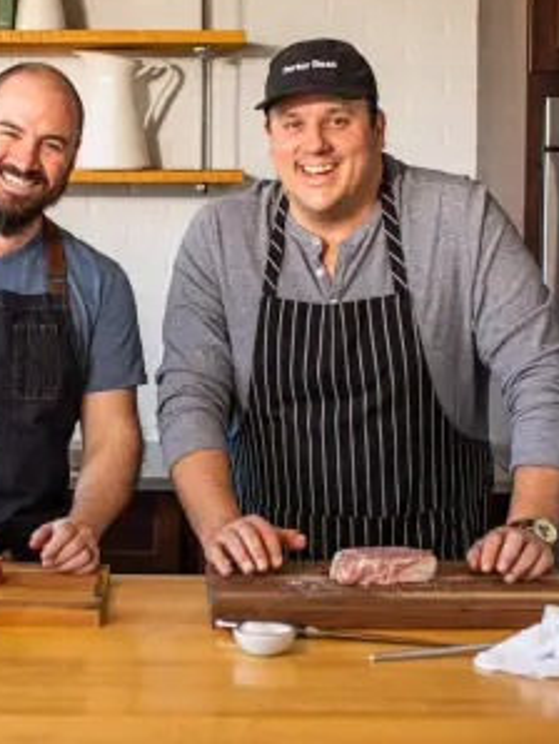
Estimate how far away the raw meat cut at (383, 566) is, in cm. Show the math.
Edge pixels: (329, 568), (437, 564)
Real size across the line of sight ≈ 14.8 cm
Apparent size = √((437 − 329)² + (568 − 564)²) = 108 px
Focal length ≈ 1680 px
Distance = focal length × real size ÷ apparent size = 1680 × 14.8 ÷ 108 = 230.2 cm
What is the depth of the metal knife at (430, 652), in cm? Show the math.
Edge pixels: (369, 657), (490, 648)
Real size across the line of sight ≈ 15.0 cm
Apparent size = √((490 − 369)² + (657 − 648)²) = 121 px
Distance = focal length × real size ÷ apparent size = 1680 × 15.0 ÷ 121 = 208.3 cm
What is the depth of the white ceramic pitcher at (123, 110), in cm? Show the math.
Edge pixels: (121, 54), (121, 170)
Real size across the line of sight ≈ 29.0 cm
Apparent size = 170 − 54 = 116 px
Distance = focal length × real size ÷ apparent size = 1680 × 29.0 ÷ 116 = 420.0 cm
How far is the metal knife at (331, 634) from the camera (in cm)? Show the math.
Edge pixels: (214, 622), (443, 646)
Real size across the line of sight ≈ 29.2 cm
Apparent size = √((443 − 214)² + (646 − 622)²) = 230 px
Distance = focal length × real size ÷ apparent size = 1680 × 29.2 ÷ 230 = 213.3 cm
